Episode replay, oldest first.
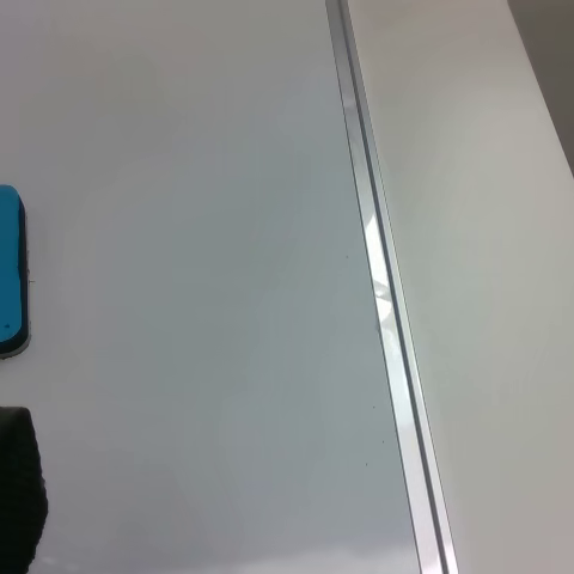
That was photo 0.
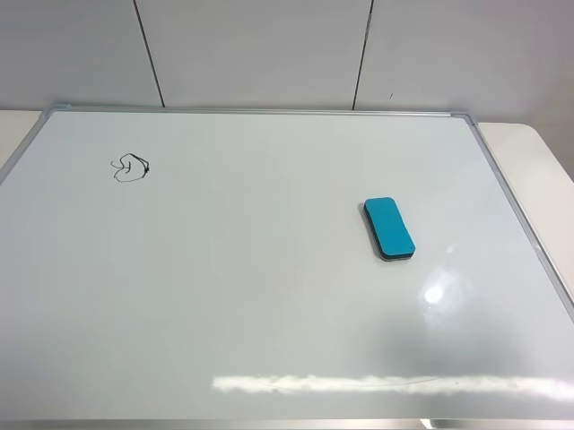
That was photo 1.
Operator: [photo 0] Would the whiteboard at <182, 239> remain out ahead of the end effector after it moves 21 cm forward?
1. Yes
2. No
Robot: 1. Yes
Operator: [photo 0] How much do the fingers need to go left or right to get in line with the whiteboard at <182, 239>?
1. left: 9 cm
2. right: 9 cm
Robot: 1. left: 9 cm
